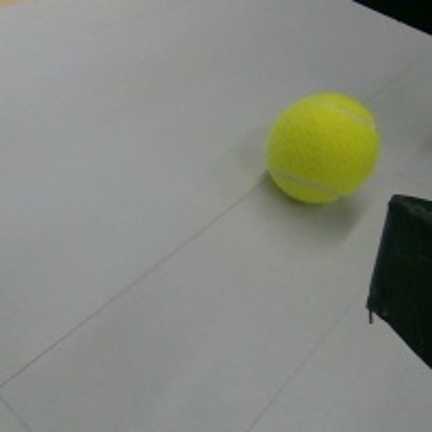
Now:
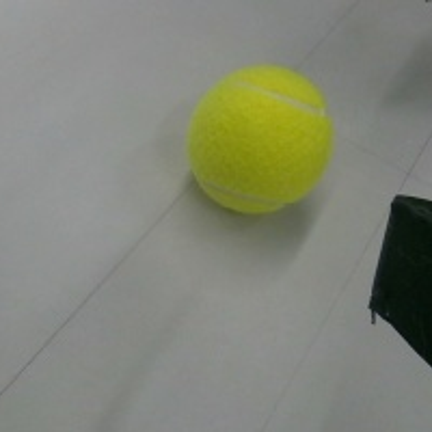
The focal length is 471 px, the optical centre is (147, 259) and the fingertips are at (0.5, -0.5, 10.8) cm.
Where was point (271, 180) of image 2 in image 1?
[331, 170]
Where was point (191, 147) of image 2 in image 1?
[270, 147]
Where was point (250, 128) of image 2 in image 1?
[319, 129]
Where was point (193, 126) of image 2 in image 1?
[273, 131]
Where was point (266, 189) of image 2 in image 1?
[327, 176]
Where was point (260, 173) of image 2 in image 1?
[324, 164]
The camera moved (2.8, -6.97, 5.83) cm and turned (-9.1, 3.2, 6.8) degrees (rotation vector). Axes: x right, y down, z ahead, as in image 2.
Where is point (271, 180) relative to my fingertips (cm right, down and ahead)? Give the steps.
Match in image 1: (331, 170)
Lens distortion: small
With the camera's turn undone = (331, 170) rotated by (9.1, -3.2, -6.8) degrees = (293, 72)
Disparity in y = 72 - 180 = -108 px
Pixels from centre = 72 - 259 = -187 px
Depth = (focal length * move down - pixels from centre * move ahead) / disparity = (471 * (-6.97) - (-187) * 5.83) / (-108) = (-3282.87 - (-1090.21)) / (-108) = -2192.66 / (-108) = 20.3 cm
Right of the camera = (x - centre x) * depth / focal length = (271 - 147) * 20.3 / 471 = 5.3 cm
Down from the camera = (y - centre y) * depth / focal length = (180 - 259) * 20.3 / 471 = -3.4 cm
Offset = (right, down, depth) - fingertips = (5.3, -3.4, 20.3) - (0.5, -0.5, 10.8) = (4.8, -2.9, 9.5) cm
If I closed now, would that point be between the fingertips? no
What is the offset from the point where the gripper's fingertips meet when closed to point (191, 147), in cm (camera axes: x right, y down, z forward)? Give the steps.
Match in image 1: (270, 147)
Lens distortion: small
With the camera's turn undone = (270, 147) rotated by (9.1, -3.2, -6.8) degrees = (229, 53)
Disparity in y = 53 - 147 = -94 px
Pixels from centre = 53 - 259 = -206 px
Depth = (focal length * move down - pixels from centre * move ahead) / disparity = (471 * (-6.97) - (-206) * 5.83) / (-94) = (-3282.87 - (-1200.98)) / (-94) = -2081.89 / (-94) = 22.1 cm
Right of the camera = (x - centre x) * depth / focal length = (191 - 147) * 22.1 / 471 = 2.1 cm
Down from the camera = (y - centre y) * depth / focal length = (147 - 259) * 22.1 / 471 = -5.3 cm
Offset = (right, down, depth) - fingertips = (2.1, -5.3, 22.1) - (0.5, -0.5, 10.8) = (1.6, -4.8, 11.3) cm
If I closed now, would that point be between the fingertips? no
